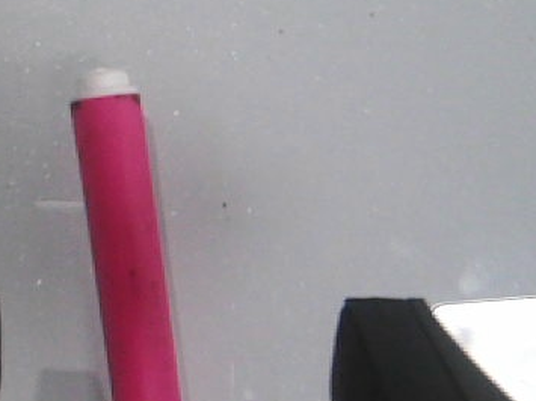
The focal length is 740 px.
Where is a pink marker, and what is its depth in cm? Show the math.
Position in the image: (107, 116)
Edges: (103, 324), (169, 314)
Span in pixels = sqrt((169 - 103)^2 + (324 - 314)^2) = 67 px
Physical span: about 1.5 cm
Distance from the camera = focal length * physical span / span in pixels = 740 * 1.5 / 67 = 16.6 cm
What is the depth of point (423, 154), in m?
0.17
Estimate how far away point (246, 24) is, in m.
0.17
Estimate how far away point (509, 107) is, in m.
0.17
